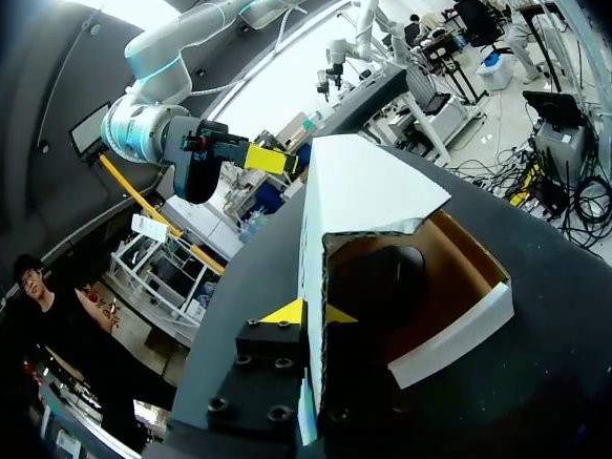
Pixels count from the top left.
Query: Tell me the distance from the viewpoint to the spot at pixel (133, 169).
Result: ~3.4 meters.
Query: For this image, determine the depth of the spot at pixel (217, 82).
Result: ~3.6 meters.
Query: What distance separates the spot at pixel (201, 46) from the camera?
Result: ~2.5 meters.
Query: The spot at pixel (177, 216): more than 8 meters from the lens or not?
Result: No.
